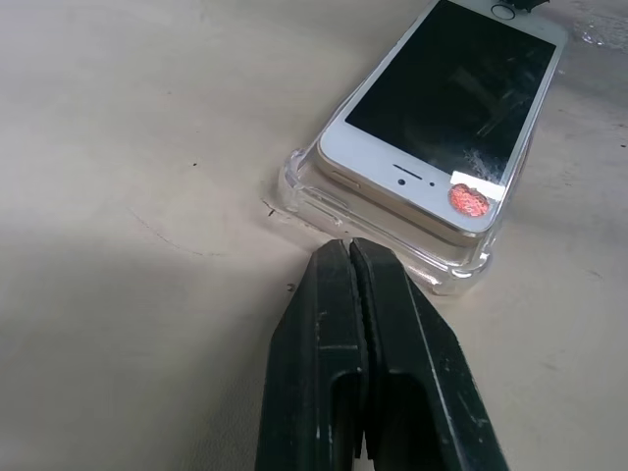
Measured from the camera, the surface at (204,78) is 13.0 centimetres away.
From the camera's viewpoint, the closer of the surface at (371,363) and the surface at (504,362) is the surface at (371,363).
Comparing the surface at (96,286) with the surface at (559,144), the object at greater depth is the surface at (559,144).
The depth of the surface at (494,351) is 9.0 centimetres.
The camera is separated from the surface at (4,224) by 9.3 centimetres.
